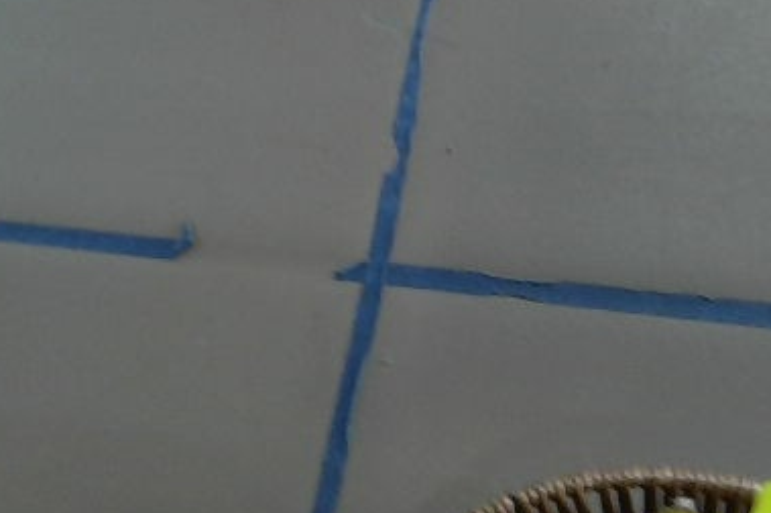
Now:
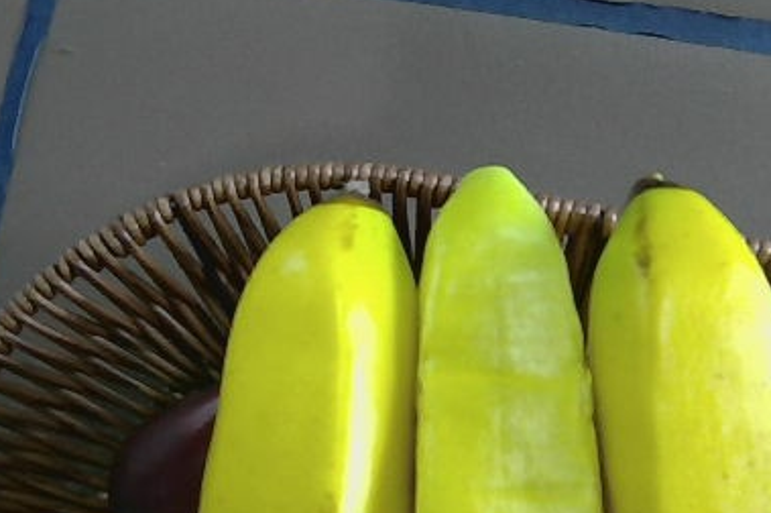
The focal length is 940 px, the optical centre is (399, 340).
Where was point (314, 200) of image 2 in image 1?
[623, 496]
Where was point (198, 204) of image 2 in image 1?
[535, 501]
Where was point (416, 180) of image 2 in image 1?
[710, 481]
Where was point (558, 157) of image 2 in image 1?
out of view
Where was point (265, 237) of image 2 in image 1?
out of view
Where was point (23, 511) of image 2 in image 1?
out of view
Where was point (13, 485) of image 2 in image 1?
out of view
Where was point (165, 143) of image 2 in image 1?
[470, 433]
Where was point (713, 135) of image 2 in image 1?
out of view
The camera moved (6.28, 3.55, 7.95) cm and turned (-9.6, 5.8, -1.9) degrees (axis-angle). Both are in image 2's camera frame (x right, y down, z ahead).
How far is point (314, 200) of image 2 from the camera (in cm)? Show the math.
In image 1: (623, 496)
Lens distortion: small
Without the rotation = (623, 496) rotated by (9.6, -5.8, 1.9) degrees = (519, 341)
Parallax in x = 519 - 314 = 205 px
Pixels from centre = 519 - 399 = 120 px
Depth = (focal length · move right - pixels from centre · move ahead) / parallax = (940 · 6.28 - 120 · 7.95) / 205 = (5903.2 - 954) / 205 = 4949.2 / 205 = 24.1 cm
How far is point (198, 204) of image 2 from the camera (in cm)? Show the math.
In image 1: (535, 501)
Lens distortion: small
Without the rotation = (535, 501) rotated by (9.6, -5.8, 1.9) degrees = (435, 344)
Parallax in x = 435 - 198 = 237 px
Pixels from centre = 435 - 399 = 36 px
Depth = (focal length · move right - pixels from centre · move ahead) / parallax = (940 · 6.28 - 36 · 7.95) / 237 = (5903.2 - 286.2) / 237 = 5617 / 237 = 23.7 cm
